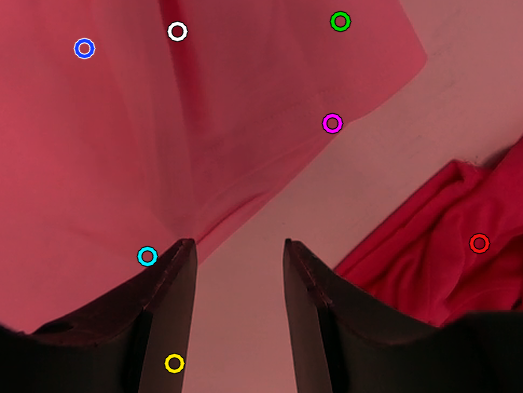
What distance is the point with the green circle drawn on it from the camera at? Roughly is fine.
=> ~18 cm
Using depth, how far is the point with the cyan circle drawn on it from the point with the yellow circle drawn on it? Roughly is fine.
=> ~13 cm
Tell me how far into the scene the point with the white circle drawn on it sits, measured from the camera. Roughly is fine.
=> ~16 cm
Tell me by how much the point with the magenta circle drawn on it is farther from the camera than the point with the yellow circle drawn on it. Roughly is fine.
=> ~11 cm
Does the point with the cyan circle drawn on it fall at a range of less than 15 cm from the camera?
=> no
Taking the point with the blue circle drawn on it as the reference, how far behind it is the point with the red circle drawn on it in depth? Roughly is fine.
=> ~13 cm
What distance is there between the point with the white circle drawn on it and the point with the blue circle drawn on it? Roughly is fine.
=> ~4 cm
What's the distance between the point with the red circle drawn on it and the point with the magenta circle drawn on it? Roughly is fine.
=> ~14 cm
